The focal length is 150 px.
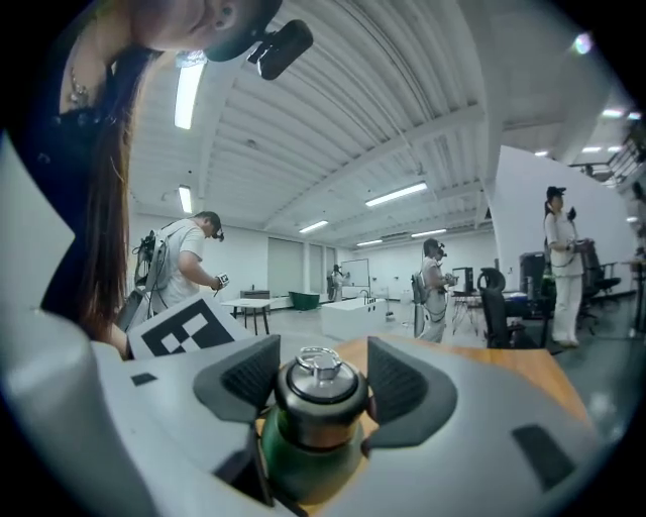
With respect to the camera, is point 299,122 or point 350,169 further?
point 350,169

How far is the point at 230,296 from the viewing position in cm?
355.1

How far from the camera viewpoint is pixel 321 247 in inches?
209.14

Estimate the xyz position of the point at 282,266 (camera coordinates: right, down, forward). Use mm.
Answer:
(-1279, 192, 4575)

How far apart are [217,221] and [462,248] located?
593.2 centimetres

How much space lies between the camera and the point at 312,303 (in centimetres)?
461.9

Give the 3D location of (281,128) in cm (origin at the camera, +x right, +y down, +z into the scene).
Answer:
(-48.1, -147.6, 137.4)

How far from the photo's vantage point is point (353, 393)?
62 mm

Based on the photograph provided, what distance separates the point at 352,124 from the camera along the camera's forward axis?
4.530 ft

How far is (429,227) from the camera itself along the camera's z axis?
4.019 meters

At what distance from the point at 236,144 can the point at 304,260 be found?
374.8 cm

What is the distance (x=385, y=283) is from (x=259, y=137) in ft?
17.053

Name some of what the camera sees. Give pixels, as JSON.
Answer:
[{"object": "lid", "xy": [320, 397]}]

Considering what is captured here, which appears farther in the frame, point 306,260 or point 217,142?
point 306,260

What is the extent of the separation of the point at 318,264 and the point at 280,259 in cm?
133.5

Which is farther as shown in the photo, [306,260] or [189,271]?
[306,260]

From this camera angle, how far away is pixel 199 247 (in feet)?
2.453

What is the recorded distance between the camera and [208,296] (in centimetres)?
12.9
